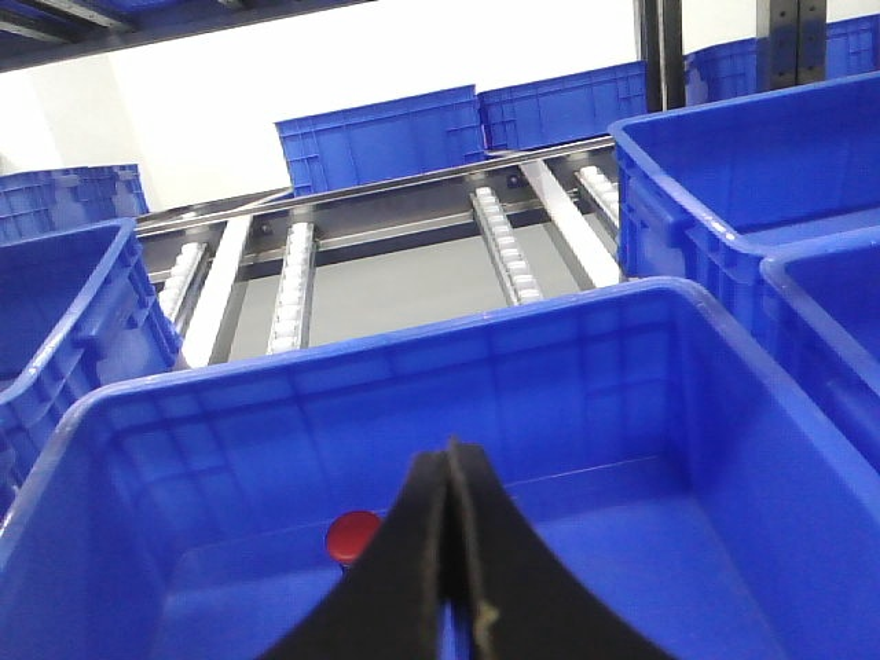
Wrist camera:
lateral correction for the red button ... Left by 59 millimetres
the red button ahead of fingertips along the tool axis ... 264 millimetres
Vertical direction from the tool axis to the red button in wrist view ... Down
